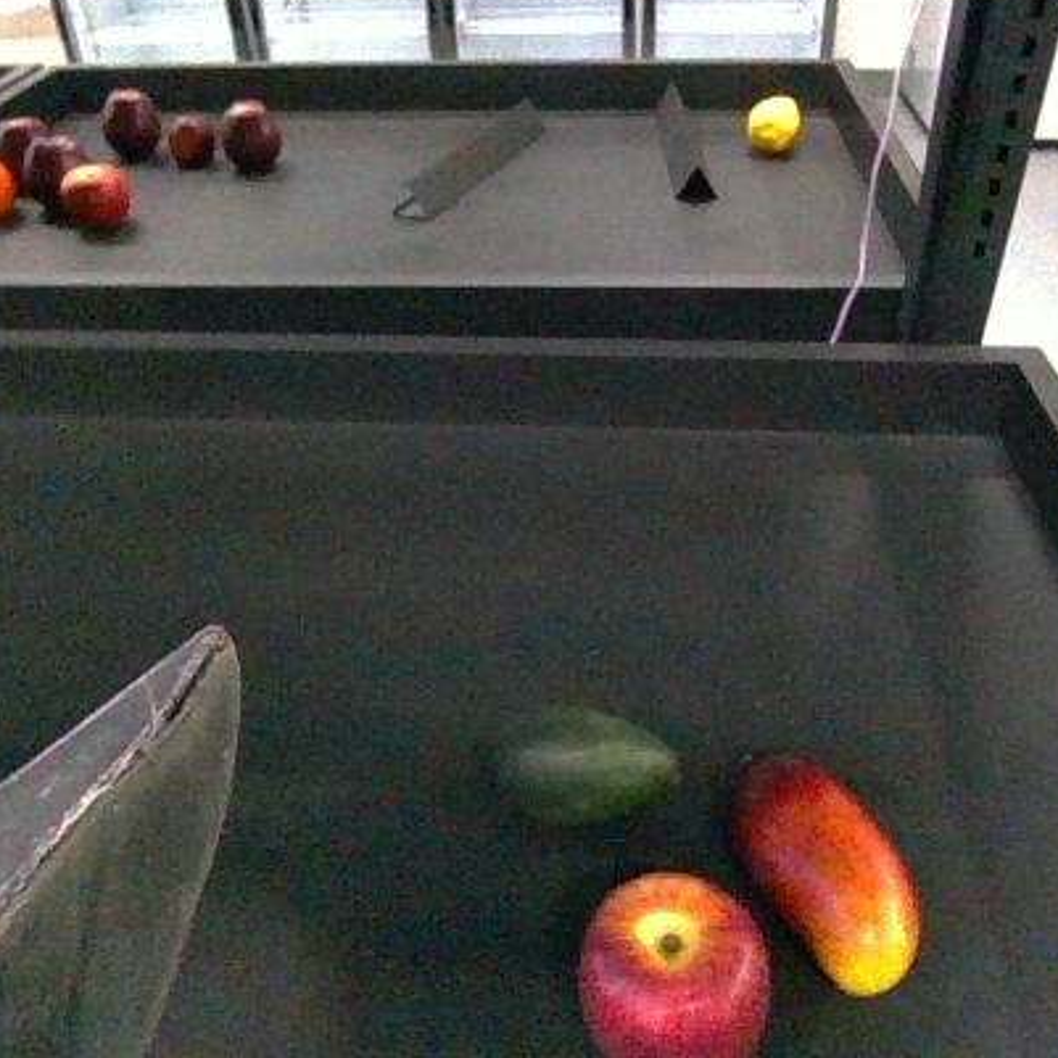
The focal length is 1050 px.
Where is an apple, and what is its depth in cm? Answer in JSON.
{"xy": [668, 969], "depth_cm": 42.2}
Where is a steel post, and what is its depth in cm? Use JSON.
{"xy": [1006, 54], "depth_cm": 70.8}
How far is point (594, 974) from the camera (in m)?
0.428
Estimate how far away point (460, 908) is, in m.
0.503
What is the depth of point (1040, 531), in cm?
73.9
